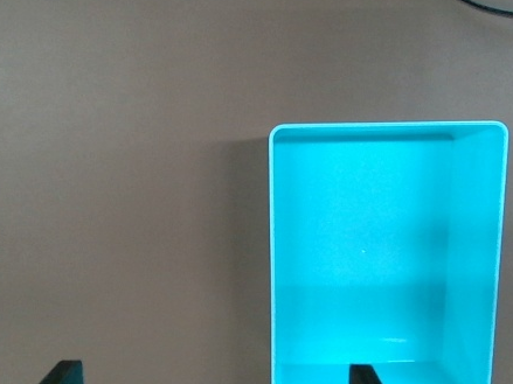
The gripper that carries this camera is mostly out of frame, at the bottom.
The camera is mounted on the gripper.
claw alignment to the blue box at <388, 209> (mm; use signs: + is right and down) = 188, -12
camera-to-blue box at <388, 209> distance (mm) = 562
